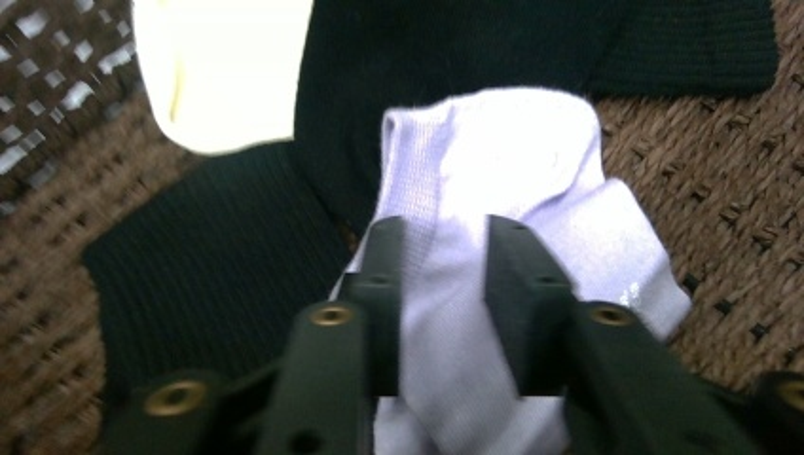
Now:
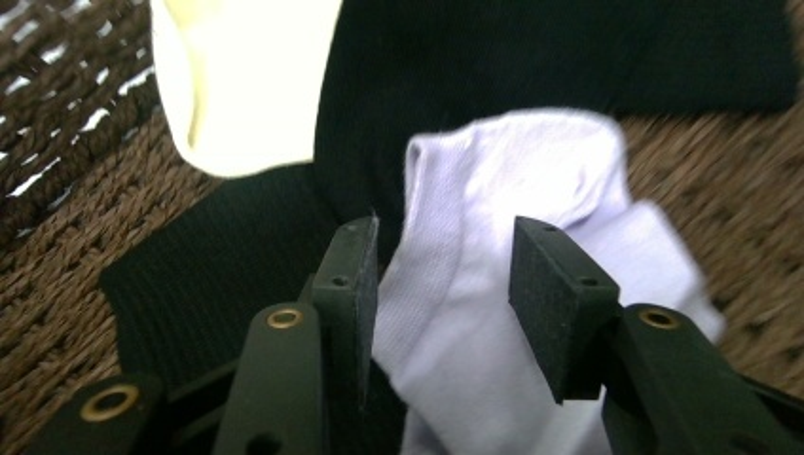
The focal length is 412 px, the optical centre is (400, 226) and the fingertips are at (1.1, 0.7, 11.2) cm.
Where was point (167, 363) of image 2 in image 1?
[149, 337]
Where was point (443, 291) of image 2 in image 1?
[417, 264]
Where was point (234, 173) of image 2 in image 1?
[216, 150]
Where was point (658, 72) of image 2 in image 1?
[636, 55]
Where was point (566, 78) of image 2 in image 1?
[541, 57]
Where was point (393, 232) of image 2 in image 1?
[368, 204]
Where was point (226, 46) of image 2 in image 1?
[208, 23]
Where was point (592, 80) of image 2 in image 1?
[567, 60]
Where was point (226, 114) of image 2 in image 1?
[207, 91]
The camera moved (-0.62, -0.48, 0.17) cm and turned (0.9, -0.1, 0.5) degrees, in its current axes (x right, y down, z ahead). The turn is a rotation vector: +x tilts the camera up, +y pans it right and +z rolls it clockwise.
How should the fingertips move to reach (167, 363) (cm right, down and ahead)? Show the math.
Match in image 1: (149, 337)
Lens distortion: small
Without the rotation = (149, 337) rotated by (-0.9, 0.1, -0.5) degrees = (150, 346)
Disparity in x = 150 - 167 = -17 px
Pixels from centre = 150 - 400 = -250 px
Depth = (focal length · move right - pixels from centre · move ahead) / disparity = (412 · (-0.62) - (-250) · 0.17) / (-17) = (-255.44 - (-42.5)) / (-17) = -212.94 / (-17) = 12.5 cm
Right of the camera = (x - centre x) · depth / focal length = (167 - 400) · 12.5 / 412 = -7.1 cm
Down from the camera = (y - centre y) · depth / focal length = (363 - 226) · 12.5 / 412 = 4.2 cm
From the fingertips = (right, down, depth) - fingertips = (-7.1, 4.2, 12.5) - (1.1, 0.7, 11.2) = (-8.2, 3.5, 1.3) cm
Between the fingers? no
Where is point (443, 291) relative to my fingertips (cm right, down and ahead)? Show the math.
Match in image 1: (417, 264)
Lens distortion: small
Without the rotation = (417, 264) rotated by (-0.9, 0.1, -0.5) degrees = (418, 270)
Disparity in x = 418 - 443 = -25 px
Pixels from centre = 418 - 400 = 18 px
Depth = (focal length · move right - pixels from centre · move ahead) / disparity = (412 · (-0.62) - 18 · 0.17) / (-25) = (-255.44 - 3.06) / (-25) = -258.5 / (-25) = 10.3 cm
Right of the camera = (x - centre x) · depth / focal length = (443 - 400) · 10.3 / 412 = 1.1 cm
Down from the camera = (y - centre y) · depth / focal length = (291 - 226) · 10.3 / 412 = 1.6 cm
From the fingertips = (right, down, depth) - fingertips = (1.1, 1.6, 10.3) - (1.1, 0.7, 11.2) = (0.0, 0.9, -0.9) cm
Between the fingers? yes
